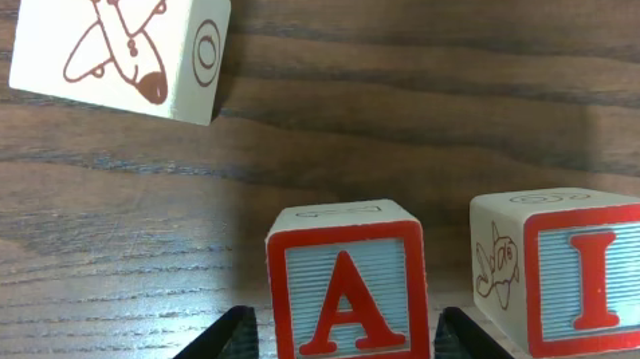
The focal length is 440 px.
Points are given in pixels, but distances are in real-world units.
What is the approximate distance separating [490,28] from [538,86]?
1.9 cm

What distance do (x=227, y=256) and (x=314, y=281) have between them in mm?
39

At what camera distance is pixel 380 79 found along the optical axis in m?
0.109

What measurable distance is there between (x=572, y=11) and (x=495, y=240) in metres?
0.064

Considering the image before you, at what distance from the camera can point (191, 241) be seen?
0.111 metres

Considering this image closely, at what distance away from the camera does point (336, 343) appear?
0.081 meters

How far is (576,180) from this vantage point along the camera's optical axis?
11.1 centimetres

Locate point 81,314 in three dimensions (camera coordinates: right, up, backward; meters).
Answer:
(-0.060, -0.034, -0.113)

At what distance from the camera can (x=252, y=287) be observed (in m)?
0.113

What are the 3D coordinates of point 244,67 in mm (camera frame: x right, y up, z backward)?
(-18, 28, -108)

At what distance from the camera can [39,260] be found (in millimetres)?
111

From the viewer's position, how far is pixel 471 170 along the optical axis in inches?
4.36

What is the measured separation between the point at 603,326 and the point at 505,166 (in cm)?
4.3

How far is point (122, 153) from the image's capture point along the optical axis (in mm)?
109

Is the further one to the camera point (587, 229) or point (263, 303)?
point (263, 303)

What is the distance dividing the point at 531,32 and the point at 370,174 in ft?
0.181

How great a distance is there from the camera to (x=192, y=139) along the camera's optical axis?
0.359 feet

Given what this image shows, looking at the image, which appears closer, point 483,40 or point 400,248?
point 400,248

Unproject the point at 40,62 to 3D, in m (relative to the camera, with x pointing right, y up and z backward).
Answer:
(-0.049, 0.021, -0.078)

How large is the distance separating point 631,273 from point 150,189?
0.356 feet

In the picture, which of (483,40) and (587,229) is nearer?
(587,229)
